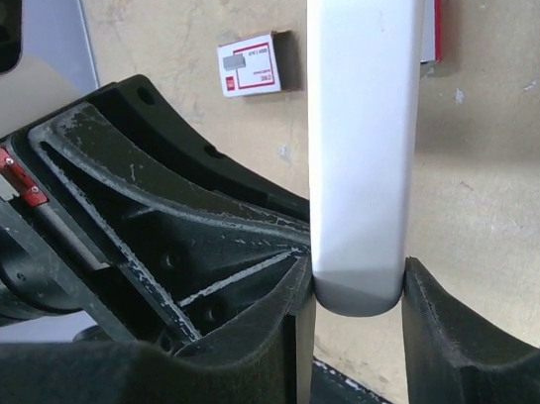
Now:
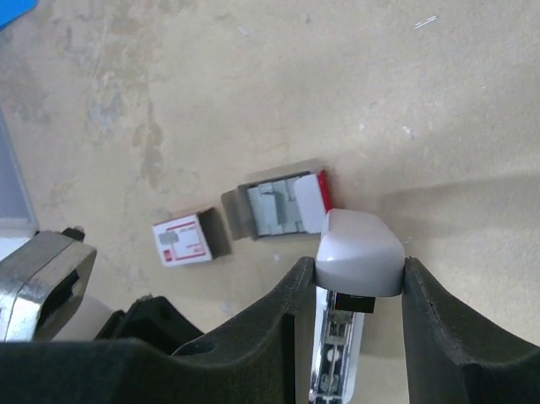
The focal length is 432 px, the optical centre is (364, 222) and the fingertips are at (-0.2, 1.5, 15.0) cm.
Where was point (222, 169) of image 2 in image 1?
out of view
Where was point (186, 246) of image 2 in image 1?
[253, 72]
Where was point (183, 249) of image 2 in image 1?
[249, 75]
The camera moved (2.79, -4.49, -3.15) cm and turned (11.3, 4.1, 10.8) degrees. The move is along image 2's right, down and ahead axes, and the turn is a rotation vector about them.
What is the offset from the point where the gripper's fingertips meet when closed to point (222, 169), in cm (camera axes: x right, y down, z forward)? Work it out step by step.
Same point in image 1: out of view, so can't triangulate
Depth ≈ 31.4 cm
Right of the camera = (x − centre x) × depth ÷ focal length = (222 − 364) × 31.4 ÷ 432 = -10.3 cm
Down from the camera = (y − centre y) × depth ÷ focal length = (169 − 222) × 31.4 ÷ 432 = -3.9 cm
From the fingertips = (right, down, depth) − fingertips = (-10.3, -3.9, 31.4) − (-0.2, 1.5, 15.0) = (-10.1, -5.4, 16.4) cm
Between the fingers? no
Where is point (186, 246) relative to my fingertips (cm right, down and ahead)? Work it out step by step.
Same point in image 1: (253, 72)
Lens distortion: small
Without the rotation = (253, 72) rotated by (-11.3, -4.1, -10.8) degrees = (207, 185)
Shift in y = 185 − 246 = -61 px
Pixels from centre = 185 − 222 = -37 px
Depth = (focal length × move down − pixels from centre × move ahead) ÷ shift = (432 × (-4.49) − (-37) × (-3.15)) ÷ (-61) = (-1939.68 − 116.55) ÷ (-61) = -2056.23 ÷ (-61) = 33.7 cm
Right of the camera = (x − centre x) × depth ÷ focal length = (186 − 364) × 33.7 ÷ 432 = -13.9 cm
Down from the camera = (y − centre y) × depth ÷ focal length = (246 − 222) × 33.7 ÷ 432 = 1.9 cm
From the fingertips = (right, down, depth) − fingertips = (-13.9, 1.9, 33.7) − (-0.2, 1.5, 15.0) = (-13.7, 0.4, 18.7) cm
Between the fingers? no
